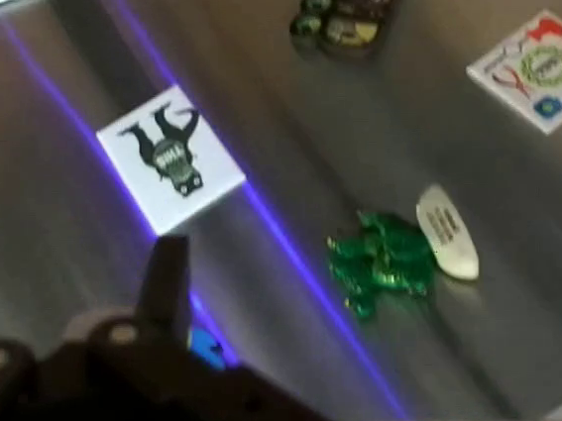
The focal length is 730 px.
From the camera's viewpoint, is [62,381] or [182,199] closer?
[62,381]

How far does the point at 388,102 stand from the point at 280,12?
8.8 cm

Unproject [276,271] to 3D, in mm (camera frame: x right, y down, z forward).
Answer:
(-3, 28, 341)

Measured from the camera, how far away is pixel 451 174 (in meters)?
0.345

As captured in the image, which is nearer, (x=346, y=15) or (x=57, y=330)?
(x=57, y=330)

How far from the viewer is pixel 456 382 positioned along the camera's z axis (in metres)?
0.307

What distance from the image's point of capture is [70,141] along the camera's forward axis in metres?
0.396

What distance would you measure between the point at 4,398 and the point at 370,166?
0.272 m

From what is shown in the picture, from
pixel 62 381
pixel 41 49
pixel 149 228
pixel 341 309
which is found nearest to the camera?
pixel 62 381

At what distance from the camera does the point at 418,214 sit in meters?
0.328

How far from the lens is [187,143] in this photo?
37.9 centimetres

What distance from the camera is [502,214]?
332mm

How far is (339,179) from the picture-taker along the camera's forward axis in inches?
13.91

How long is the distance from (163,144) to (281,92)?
69mm

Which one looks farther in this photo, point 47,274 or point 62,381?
point 47,274

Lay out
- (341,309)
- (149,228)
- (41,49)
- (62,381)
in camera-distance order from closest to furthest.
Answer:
1. (62,381)
2. (341,309)
3. (149,228)
4. (41,49)

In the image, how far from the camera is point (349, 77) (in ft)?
1.240

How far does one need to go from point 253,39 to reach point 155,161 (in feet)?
0.293

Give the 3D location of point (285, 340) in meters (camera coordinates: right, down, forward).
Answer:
(0.002, 0.058, 0.327)

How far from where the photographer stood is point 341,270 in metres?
0.322

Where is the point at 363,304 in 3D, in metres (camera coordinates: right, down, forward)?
(0.035, 0.041, 0.320)

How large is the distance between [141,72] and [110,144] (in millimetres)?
48

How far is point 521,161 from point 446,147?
0.034 m
